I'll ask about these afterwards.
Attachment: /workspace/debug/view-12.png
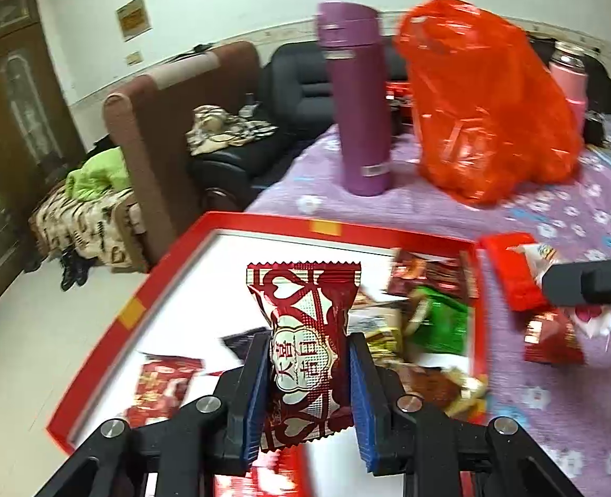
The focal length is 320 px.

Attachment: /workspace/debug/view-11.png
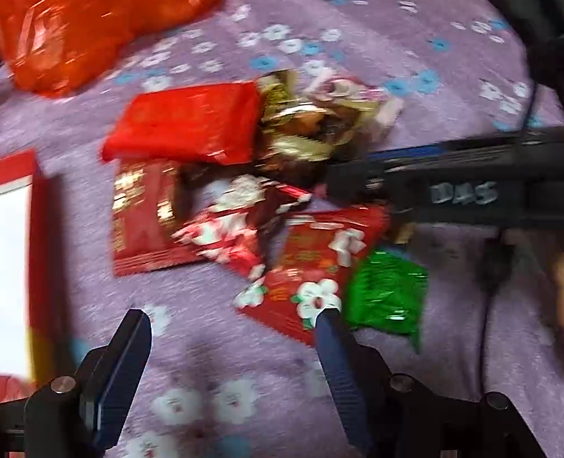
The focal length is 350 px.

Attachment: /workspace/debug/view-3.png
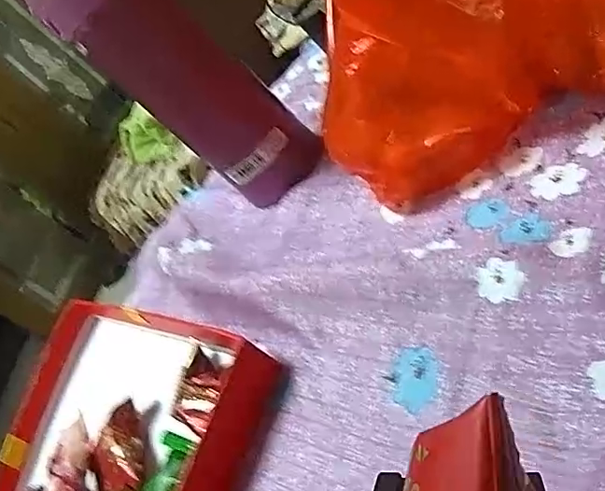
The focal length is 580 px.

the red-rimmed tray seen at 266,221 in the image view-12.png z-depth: 0.309 meters.
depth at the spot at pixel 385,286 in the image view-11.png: 0.156 meters.
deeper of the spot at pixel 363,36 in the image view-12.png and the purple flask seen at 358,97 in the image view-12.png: The purple flask seen at 358,97 in the image view-12.png.
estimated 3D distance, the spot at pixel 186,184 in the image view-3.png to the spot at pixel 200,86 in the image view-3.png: 1.560 meters.
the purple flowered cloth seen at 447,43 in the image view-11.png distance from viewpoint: 0.325 meters.
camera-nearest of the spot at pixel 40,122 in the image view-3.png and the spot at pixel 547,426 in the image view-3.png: The spot at pixel 547,426 in the image view-3.png.
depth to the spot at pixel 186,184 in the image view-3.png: 1.857 meters.
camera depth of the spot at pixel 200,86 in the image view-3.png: 0.334 meters.
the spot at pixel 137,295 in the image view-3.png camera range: 0.442 meters.
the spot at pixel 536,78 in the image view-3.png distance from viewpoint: 0.230 meters.
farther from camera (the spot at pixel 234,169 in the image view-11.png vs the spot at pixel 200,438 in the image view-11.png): The spot at pixel 234,169 in the image view-11.png.
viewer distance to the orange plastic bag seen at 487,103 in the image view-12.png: 0.291 meters.
